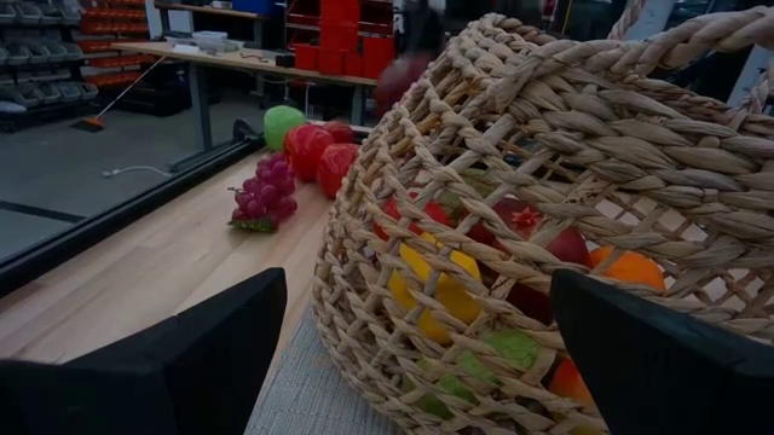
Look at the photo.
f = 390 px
Which direction, left or right, aligns the end effector with the basket at pixel (637, 169)? Reply in plain English.
The lateral correction needed for the basket at pixel (637, 169) is to the right.
Along the direction of approach, how far does the basket at pixel (637, 169) lie ahead of the tips? A rough figure will do. Reply in plain English.
In the pointing direction, the distance still to close between the jaws and the basket at pixel (637, 169) is 3 centimetres.
Identify whether the end effector should move up or down in the wrist image to point at the basket at pixel (637, 169). Reply in plain English.
To face the basket at pixel (637, 169) head-on, the arm should shift in its camera frame up.
